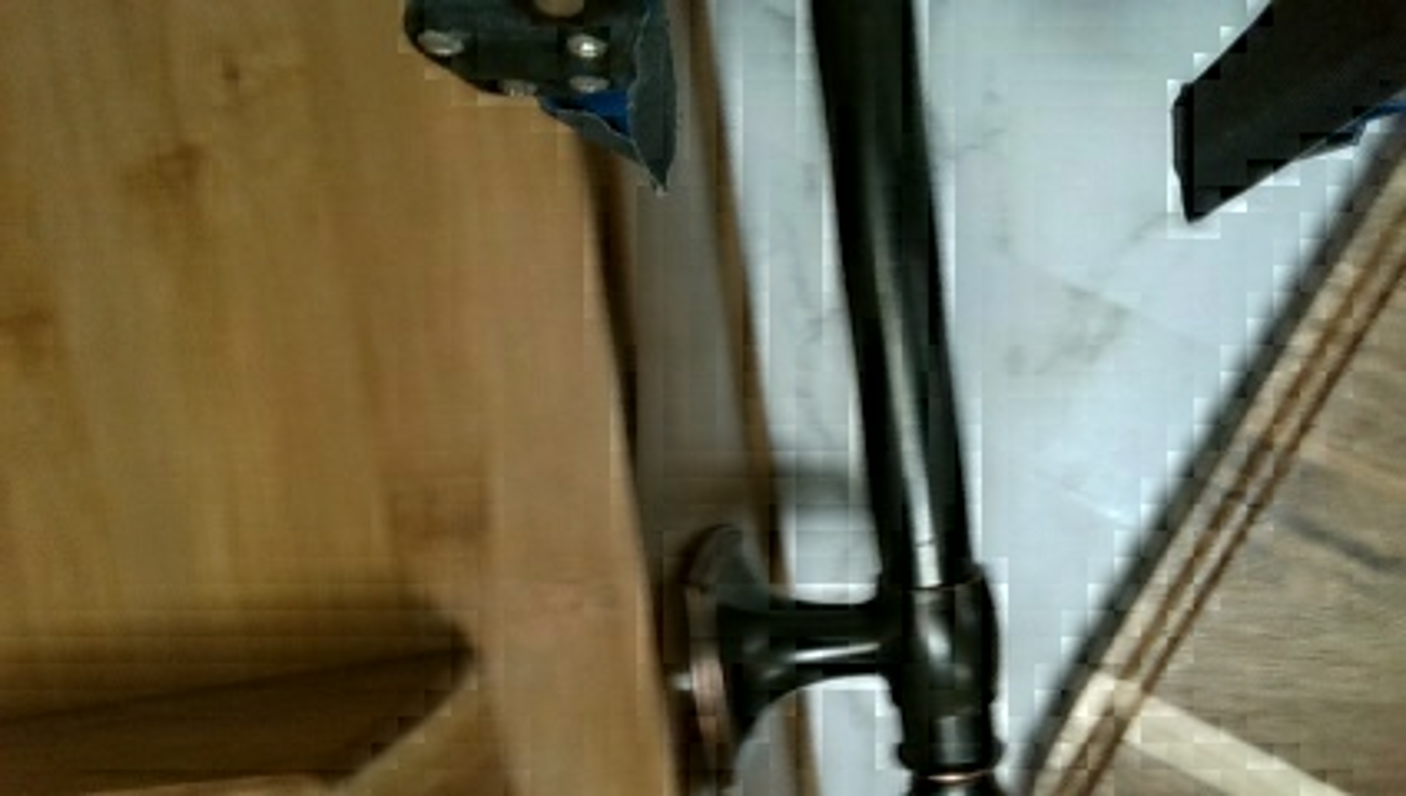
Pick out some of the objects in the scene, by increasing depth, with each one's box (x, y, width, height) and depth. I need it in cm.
1. wooden cabinet door: [0, 0, 673, 793]; 19.3 cm
2. dark metal door handle: [686, 0, 315, 793]; 21.3 cm

